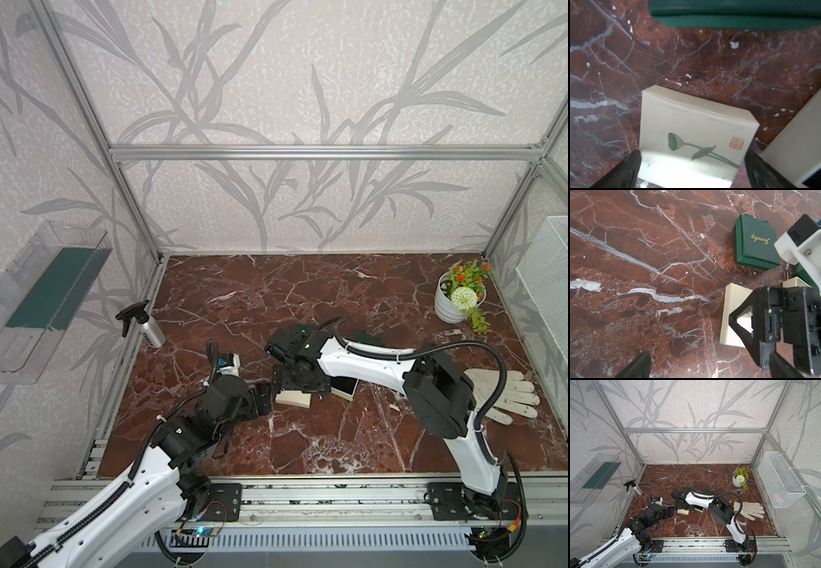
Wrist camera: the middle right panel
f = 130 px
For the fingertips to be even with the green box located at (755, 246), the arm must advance 0.17 m.
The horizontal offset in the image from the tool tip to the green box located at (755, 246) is 0.08 m to the right.
